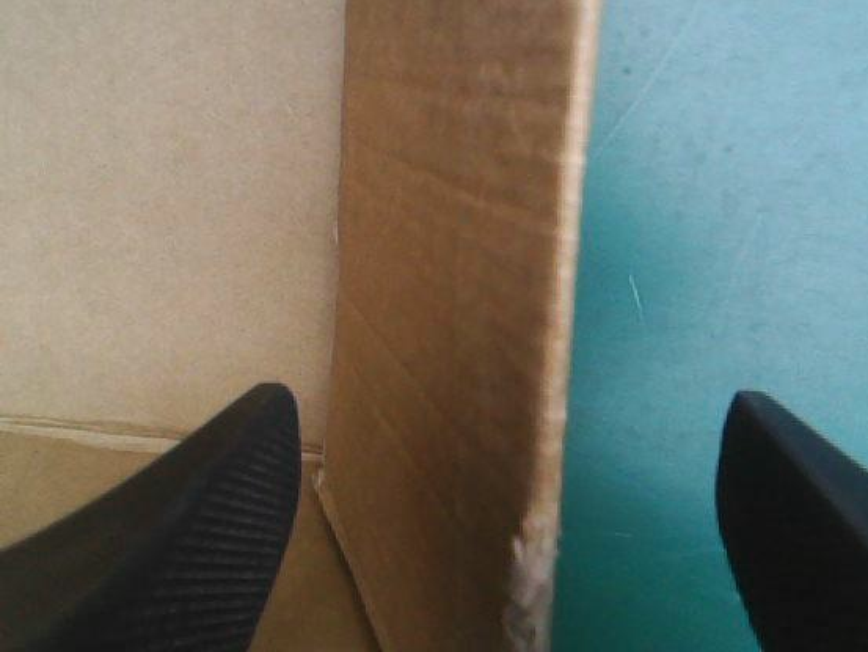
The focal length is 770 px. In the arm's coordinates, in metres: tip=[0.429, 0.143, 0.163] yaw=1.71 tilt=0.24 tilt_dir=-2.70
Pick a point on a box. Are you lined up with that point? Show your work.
Box: pixel (176, 30)
Spot straight below the gripper: (527, 323)
Error right in the picture ≈ -0.087 m
Error up in the picture ≈ 0.071 m
Picture right, in the arm's axes = (cos(yaw), sin(yaw)) = (cos(1.71), sin(1.71)) = (-0.139, 0.990)
Picture up, in the arm's axes = (-sin(yaw), cos(yaw)) = (-0.990, -0.139)
Move = error right × picture right + error up × picture up = -0.087 × (-0.139, 0.990) + 0.071 × (-0.990, -0.139) = (-0.058, -0.096) m
Goal = tip + move = (0.429, 0.143) + (-0.058, -0.096) = (0.371, 0.047) m
Distance to move = √((-0.058)² + (-0.096)²) = 0.112 m
Lined up (within 0.02 m)? 0.112 ≥ 0.02, so no
